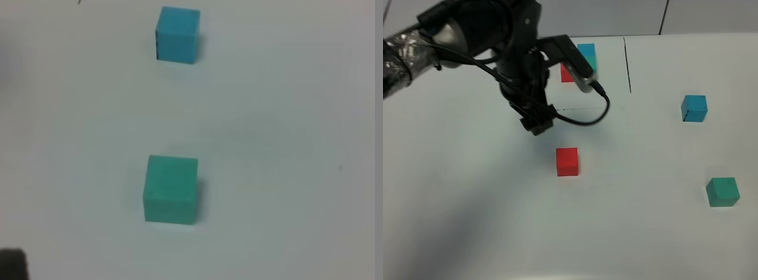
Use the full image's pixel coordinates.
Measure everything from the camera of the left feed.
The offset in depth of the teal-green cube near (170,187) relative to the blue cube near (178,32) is -0.088 m.
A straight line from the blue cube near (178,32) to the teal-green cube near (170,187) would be 0.150 m long.
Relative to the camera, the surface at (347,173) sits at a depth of 0.283 m.
